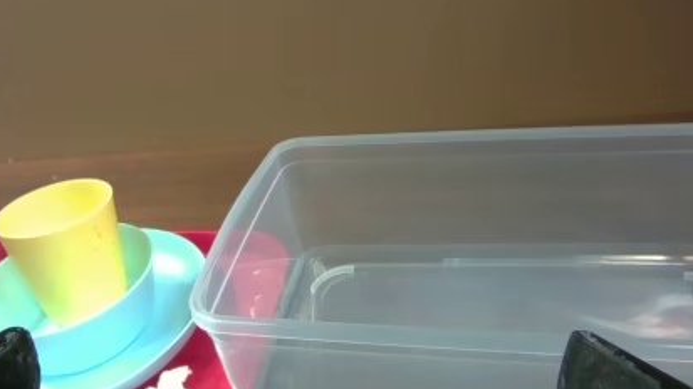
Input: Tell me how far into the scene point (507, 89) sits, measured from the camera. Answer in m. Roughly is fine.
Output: roughly 0.59 meters
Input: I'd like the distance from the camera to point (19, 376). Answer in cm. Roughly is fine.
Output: roughly 9 centimeters
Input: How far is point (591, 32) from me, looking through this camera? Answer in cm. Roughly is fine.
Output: roughly 55 centimeters
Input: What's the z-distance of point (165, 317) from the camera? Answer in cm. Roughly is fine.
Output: roughly 36 centimeters
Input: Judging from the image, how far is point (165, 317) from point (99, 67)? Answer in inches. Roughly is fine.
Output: roughly 14 inches
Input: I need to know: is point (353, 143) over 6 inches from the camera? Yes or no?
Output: yes
